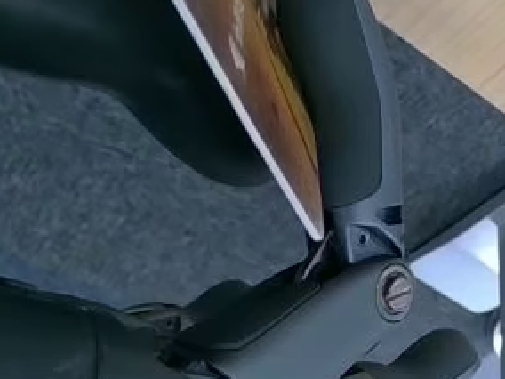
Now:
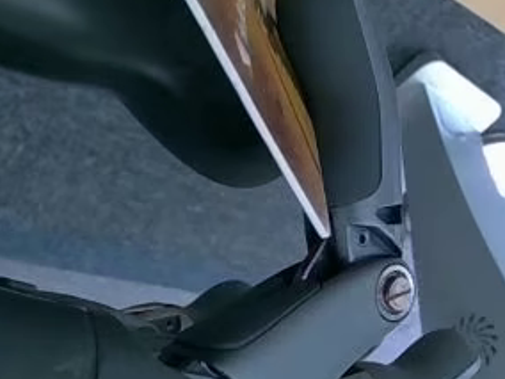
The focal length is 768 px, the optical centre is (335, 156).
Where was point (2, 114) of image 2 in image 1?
[110, 185]
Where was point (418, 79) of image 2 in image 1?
out of view
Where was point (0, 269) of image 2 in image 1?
hidden
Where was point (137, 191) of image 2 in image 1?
[226, 273]
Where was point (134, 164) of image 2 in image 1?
[227, 247]
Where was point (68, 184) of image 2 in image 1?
[161, 258]
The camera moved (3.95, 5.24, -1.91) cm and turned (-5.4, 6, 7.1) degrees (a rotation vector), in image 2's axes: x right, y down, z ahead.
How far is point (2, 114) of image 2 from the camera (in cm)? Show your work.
Match in image 1: (110, 185)
Lens distortion: small
With the camera's turn undone = (110, 185) rotated by (5.4, -6, -7.1) degrees = (21, 146)
Disparity in y = 146 - 114 = 32 px
Pixels from centre = 146 - 156 = -10 px
Depth = (focal length · move down - pixels from centre · move ahead) / disparity = (768 · 5.24 - (-10) · (-1.91)) / 32 = (4024.32 - 19.1) / 32 = 4005.22 / 32 = 125.2 cm
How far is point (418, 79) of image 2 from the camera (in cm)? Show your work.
Match in image 1: out of view, so can't triangulate
Depth ≈ 144.2 cm
